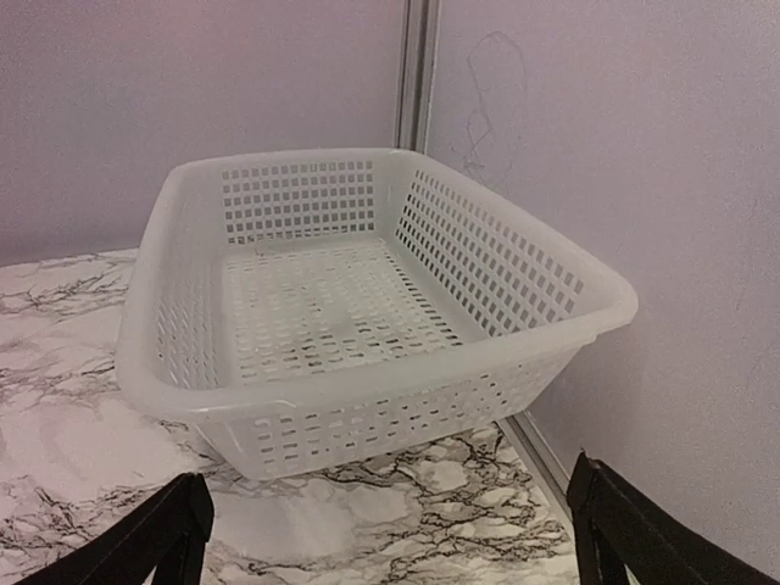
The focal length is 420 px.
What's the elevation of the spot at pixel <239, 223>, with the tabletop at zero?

about 3.8 centimeters

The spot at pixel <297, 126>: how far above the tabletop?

about 12.4 centimeters

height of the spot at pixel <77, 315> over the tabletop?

about 0.0 centimeters

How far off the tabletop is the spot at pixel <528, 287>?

about 6.4 centimeters

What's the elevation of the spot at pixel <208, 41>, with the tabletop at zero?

about 23.1 centimeters

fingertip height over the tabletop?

about 11.3 centimeters

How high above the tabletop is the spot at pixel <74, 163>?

about 11.0 centimeters

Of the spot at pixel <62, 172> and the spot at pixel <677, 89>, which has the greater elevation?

the spot at pixel <677, 89>

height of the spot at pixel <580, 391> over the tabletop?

about 1.8 centimeters

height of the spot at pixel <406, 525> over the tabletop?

about 0.0 centimeters

